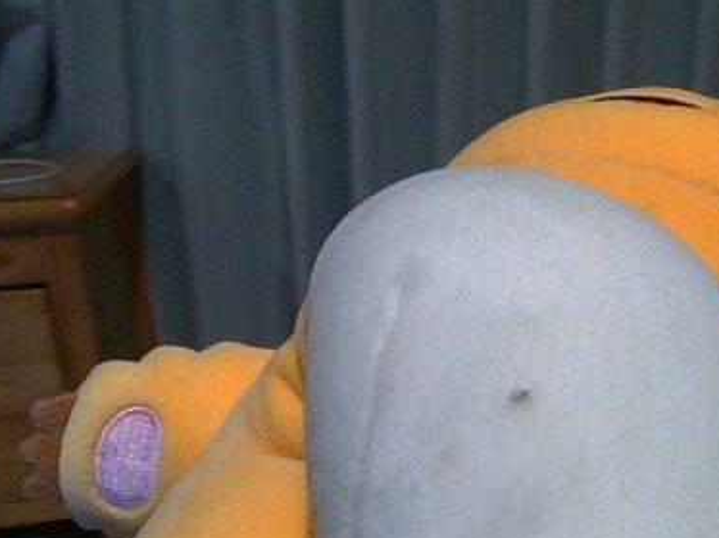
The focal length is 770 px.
Give an estimate of the distance between the surface at column 362, row 72 and the surface at column 371, row 16. Report lengths in centimeters. No need to be exact. Return JSON.
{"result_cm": 8}
How far from the surface at column 398, row 72 is the surface at column 216, row 73? Report lengths in centimeters. No need to be exact. Return JSON.
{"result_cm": 28}
The surface at column 54, row 364 nearer to the lens than the surface at column 287, row 193? Return JSON.
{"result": true}
How far is the surface at column 433, row 31 to the surface at column 54, row 364? Report lengths in centimeters. No need to be exact. Return JSON.
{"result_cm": 72}
